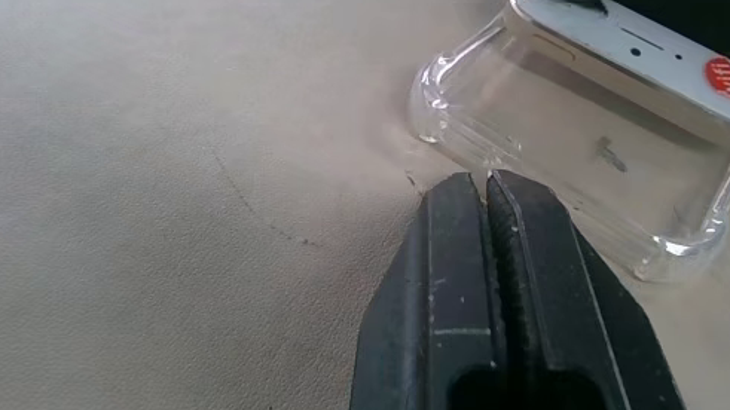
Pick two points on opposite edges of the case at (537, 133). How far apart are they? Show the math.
Real span ≈ 6.6 cm
Opposite edges: (415, 83), (729, 213)
Span in pixels = √((729 - 415)² + (213 - 83)²) = 340 px
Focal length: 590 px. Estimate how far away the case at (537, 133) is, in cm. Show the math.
Distance from the camera = focal length × real span / span in pixels = 590 × 6.6 / 340 = 11.5 cm
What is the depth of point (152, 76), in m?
0.110
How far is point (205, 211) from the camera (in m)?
0.097
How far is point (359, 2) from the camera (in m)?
0.126
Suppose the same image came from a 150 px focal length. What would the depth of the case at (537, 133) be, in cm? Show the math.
Distance from the camera = focal length × real span / span in pixels = 150 × 6.6 / 340 = 2.9 cm
